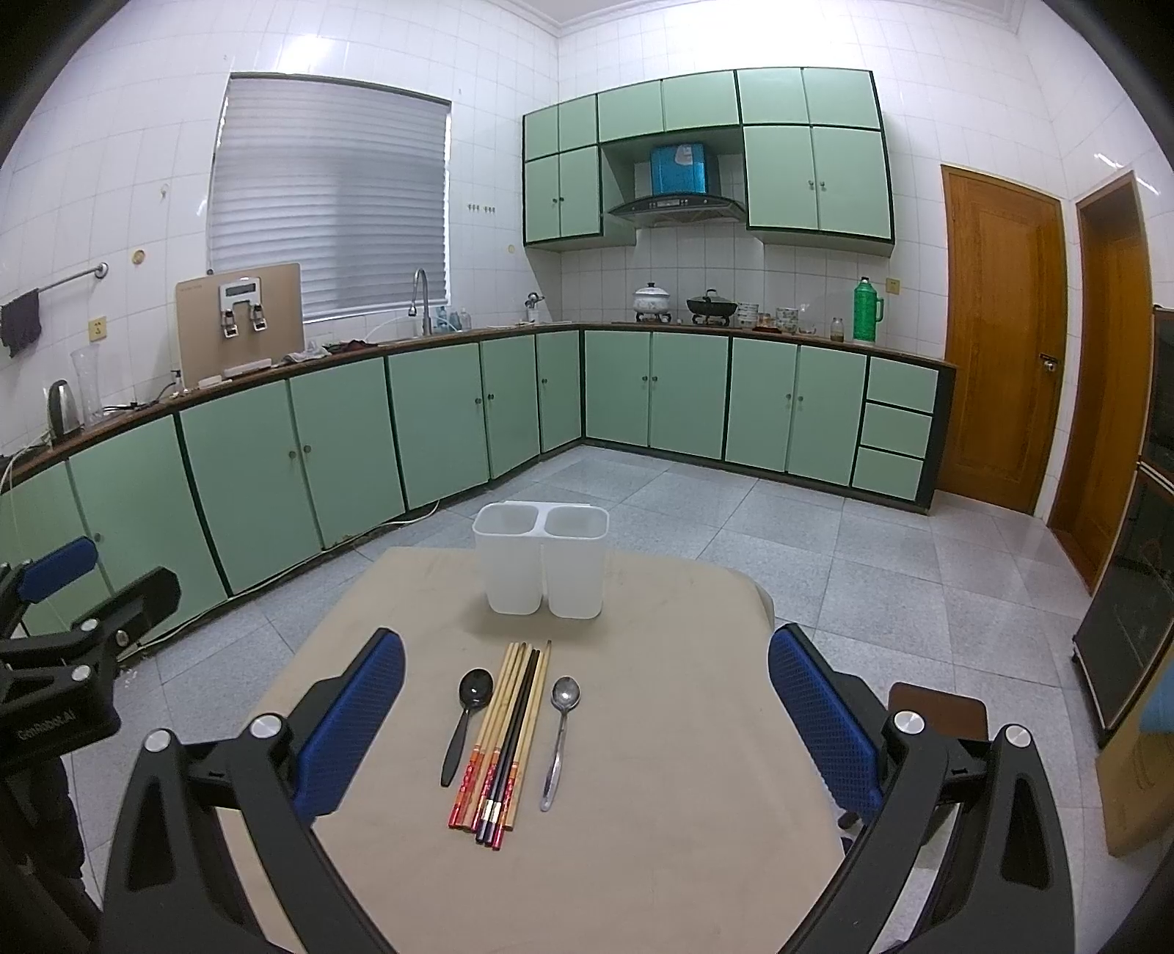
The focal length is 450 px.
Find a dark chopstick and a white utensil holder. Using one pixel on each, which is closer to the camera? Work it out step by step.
Dark chopstick: at (491, 816), depth ~ 28.7 cm
White utensil holder: at (527, 541), depth ~ 48.1 cm
Depths: 28.7 < 48.1
Answer: dark chopstick
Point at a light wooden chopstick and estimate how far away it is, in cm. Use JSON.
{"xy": [499, 687], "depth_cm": 42.5}
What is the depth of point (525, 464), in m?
2.545
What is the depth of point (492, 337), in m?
2.035
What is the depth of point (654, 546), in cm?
170.0
